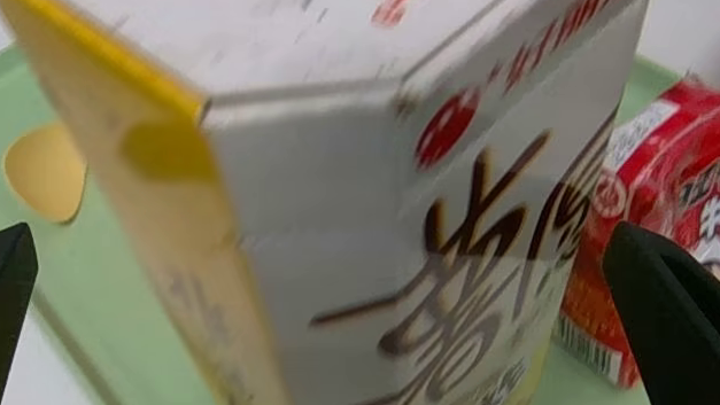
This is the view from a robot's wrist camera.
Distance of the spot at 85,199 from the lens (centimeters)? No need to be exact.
34cm
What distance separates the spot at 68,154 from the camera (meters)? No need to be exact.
0.34m
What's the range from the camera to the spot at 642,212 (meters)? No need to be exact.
0.20m
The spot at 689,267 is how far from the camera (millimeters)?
117mm
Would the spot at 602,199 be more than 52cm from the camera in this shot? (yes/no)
no
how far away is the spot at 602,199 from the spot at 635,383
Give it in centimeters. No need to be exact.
9cm
